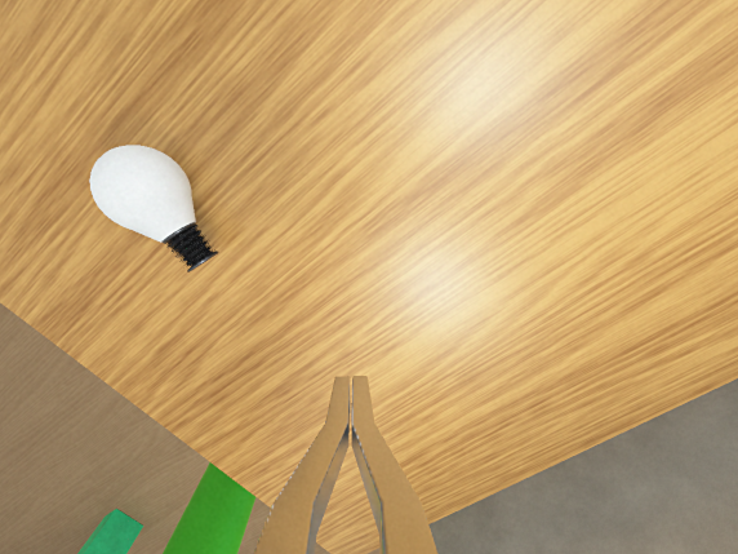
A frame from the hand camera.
In camera coordinates, the surface at x=229, y=515 has a depth of sixteen inches.
From the lens, the bulb at pixel x=150, y=199 is about seven inches away.
Between the surface at x=219, y=164 and the surface at x=114, y=174, the greater distance from the camera belongs to the surface at x=219, y=164.
Of the surface at x=378, y=376 and the surface at x=49, y=522, the one nearer the lens is the surface at x=378, y=376.
The distance between the lens and the surface at x=152, y=82 is eight inches.
From the viewpoint of this photo, the surface at x=418, y=63 is eight inches away.
